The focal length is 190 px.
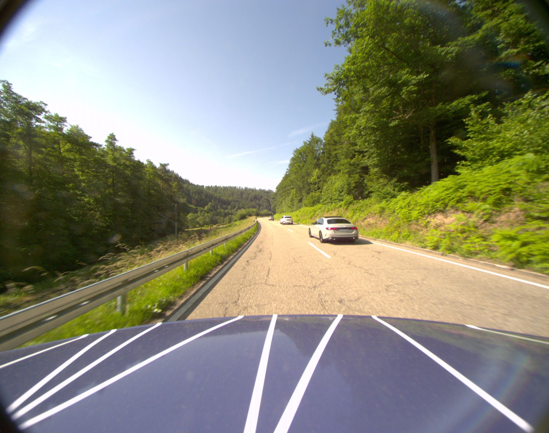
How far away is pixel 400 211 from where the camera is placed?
1141 cm

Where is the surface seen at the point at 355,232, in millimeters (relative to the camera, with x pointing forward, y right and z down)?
(8142, 3384, 596)

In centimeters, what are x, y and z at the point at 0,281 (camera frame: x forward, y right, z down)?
(2287, -3263, 751)

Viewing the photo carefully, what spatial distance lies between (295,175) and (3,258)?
70.1m

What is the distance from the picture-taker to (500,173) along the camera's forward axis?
23.8ft

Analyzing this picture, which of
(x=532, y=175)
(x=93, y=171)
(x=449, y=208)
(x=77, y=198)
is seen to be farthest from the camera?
(x=93, y=171)

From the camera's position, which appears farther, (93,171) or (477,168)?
(93,171)

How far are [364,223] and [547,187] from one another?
8957 millimetres

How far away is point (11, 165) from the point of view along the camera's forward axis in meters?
21.2

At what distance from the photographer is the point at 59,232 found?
26.1 metres

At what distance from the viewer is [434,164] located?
13957 millimetres

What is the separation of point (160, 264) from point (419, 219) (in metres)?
11.5

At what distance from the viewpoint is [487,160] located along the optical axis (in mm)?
9468

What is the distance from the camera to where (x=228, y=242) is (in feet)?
29.9

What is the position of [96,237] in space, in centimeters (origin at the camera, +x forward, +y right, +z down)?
(4023, -3741, 404)

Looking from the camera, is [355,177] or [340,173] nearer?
[355,177]

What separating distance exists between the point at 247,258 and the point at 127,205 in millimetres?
46815

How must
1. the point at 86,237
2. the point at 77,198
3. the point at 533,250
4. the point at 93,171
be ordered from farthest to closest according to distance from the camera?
the point at 93,171, the point at 86,237, the point at 77,198, the point at 533,250

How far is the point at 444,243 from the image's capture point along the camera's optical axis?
7.51 metres

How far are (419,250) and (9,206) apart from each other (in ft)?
115

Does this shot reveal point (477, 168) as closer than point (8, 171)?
Yes

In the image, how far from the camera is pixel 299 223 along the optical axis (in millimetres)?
36964

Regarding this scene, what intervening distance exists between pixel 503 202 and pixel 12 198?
3699 centimetres
